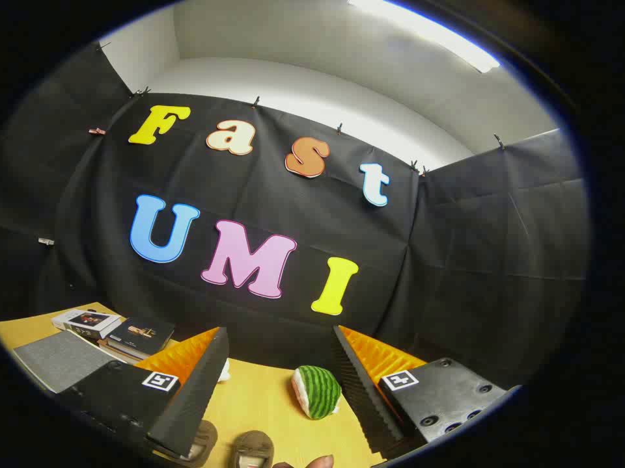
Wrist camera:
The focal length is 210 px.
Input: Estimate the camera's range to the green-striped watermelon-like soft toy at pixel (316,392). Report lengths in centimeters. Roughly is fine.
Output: I'd estimate 44 cm.
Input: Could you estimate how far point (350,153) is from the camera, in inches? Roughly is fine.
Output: It's about 46 in away.
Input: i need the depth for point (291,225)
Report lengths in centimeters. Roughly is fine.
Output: The depth is 98 cm.
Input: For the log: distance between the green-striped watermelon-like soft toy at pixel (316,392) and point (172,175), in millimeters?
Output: I get 1138 mm.
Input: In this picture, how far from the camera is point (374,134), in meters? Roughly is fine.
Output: 1.33 m.
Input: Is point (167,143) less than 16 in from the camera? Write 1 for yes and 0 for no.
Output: 0
